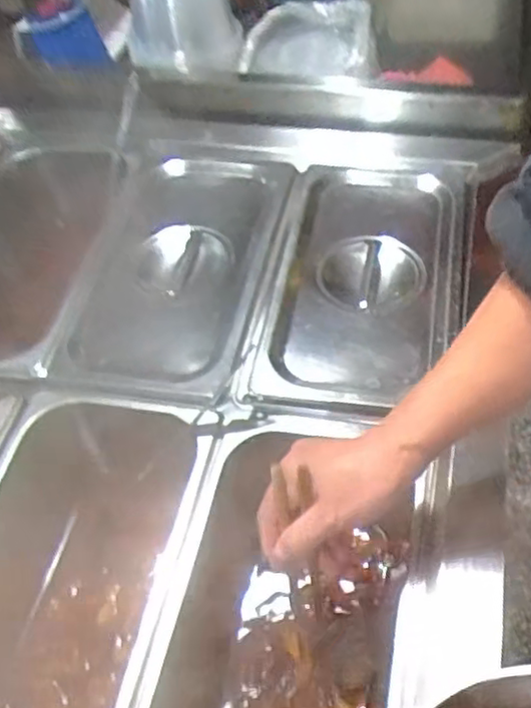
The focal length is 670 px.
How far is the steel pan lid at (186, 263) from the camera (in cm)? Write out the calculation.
Edges: (221, 161), (129, 394)
Real size ≈ 25.0 cm
Apparent size = √((221 - 129)² + (394 - 161)²) = 251 px
Distance from the camera = focal length × real size / apparent size = 670 × 25.0 / 251 = 66.7 cm
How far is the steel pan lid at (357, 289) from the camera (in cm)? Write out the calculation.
Edges: (356, 170), (356, 412)
Real size ≈ 23.2 cm
Apparent size = 412 - 170 = 242 px
Distance from the camera = focal length × real size / apparent size = 670 × 23.2 / 242 = 64.2 cm
